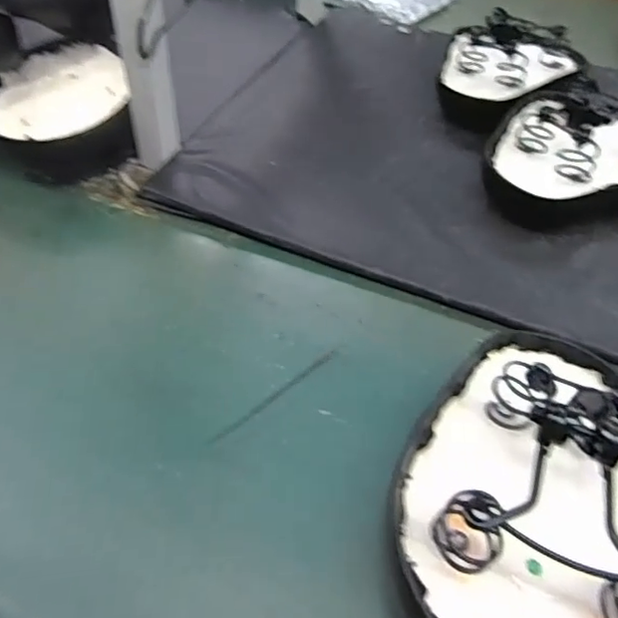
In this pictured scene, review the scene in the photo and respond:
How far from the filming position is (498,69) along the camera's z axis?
824 mm

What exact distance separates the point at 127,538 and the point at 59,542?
52mm

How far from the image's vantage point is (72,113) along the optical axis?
2.376 ft

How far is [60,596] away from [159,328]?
245 millimetres

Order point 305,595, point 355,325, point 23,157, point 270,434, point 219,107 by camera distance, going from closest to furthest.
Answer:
point 305,595 < point 270,434 < point 355,325 < point 23,157 < point 219,107

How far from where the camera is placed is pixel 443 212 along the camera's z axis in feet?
2.279

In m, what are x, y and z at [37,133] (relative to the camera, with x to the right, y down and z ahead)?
(-0.342, -0.226, 0.693)

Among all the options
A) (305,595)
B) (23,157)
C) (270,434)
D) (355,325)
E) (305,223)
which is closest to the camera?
(305,595)

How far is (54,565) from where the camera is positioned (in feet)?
1.597

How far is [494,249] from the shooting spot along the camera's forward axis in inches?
26.48

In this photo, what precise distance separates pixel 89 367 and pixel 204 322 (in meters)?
0.122

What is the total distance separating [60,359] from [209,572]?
0.260 meters

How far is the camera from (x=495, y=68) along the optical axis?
82.5 centimetres

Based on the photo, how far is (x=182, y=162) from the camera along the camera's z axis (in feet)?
2.496

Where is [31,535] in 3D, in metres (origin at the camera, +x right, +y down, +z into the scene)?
(-0.222, 0.174, 0.500)

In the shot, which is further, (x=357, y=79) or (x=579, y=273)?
(x=357, y=79)

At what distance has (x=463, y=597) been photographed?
434mm

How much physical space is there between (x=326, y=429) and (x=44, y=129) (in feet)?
1.676

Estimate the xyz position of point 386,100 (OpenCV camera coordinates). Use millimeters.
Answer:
(127, -348, 891)

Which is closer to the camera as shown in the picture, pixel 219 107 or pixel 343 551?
pixel 343 551

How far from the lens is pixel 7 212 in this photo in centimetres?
71.8

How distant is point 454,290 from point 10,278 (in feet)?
1.655

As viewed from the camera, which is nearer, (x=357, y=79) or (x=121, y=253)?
(x=121, y=253)
